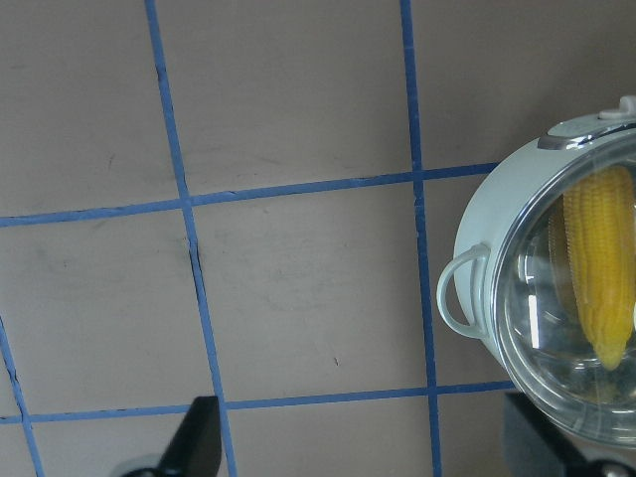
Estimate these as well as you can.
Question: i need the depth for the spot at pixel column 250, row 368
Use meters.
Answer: The depth is 0.518m.

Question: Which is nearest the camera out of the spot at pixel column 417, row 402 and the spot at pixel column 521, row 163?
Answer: The closer one is the spot at pixel column 521, row 163.

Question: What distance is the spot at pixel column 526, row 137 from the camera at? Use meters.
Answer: Maybe 0.447m.

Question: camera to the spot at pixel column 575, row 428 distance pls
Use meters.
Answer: The depth is 0.373m.

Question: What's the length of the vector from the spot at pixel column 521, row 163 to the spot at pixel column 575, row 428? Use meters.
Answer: My estimate is 0.221m.

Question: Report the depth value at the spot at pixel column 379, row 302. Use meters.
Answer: About 0.492m.

